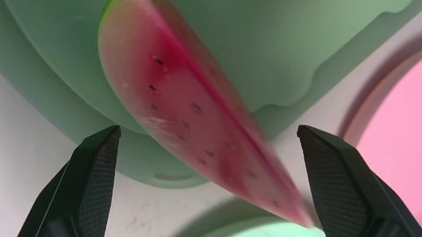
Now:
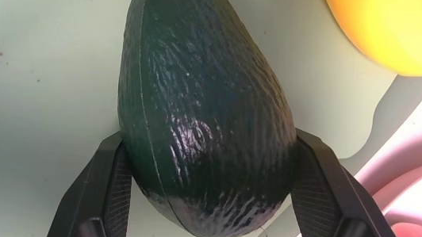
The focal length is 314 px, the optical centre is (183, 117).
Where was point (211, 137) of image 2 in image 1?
out of view
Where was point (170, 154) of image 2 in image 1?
out of view
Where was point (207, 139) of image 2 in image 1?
out of view
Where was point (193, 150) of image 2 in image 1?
out of view
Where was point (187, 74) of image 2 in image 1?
out of view
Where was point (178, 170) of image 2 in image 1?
out of view
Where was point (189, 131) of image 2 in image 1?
out of view
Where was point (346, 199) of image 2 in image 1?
on the gripper
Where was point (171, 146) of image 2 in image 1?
out of view
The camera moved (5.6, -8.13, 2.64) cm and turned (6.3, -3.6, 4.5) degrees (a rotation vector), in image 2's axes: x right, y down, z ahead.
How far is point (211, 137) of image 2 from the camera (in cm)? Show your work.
Match in image 1: out of view, so can't triangulate
Depth by eye ≈ 8.9 cm
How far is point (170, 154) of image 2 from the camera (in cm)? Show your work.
Match in image 1: out of view, so can't triangulate
Depth by eye ≈ 9.1 cm
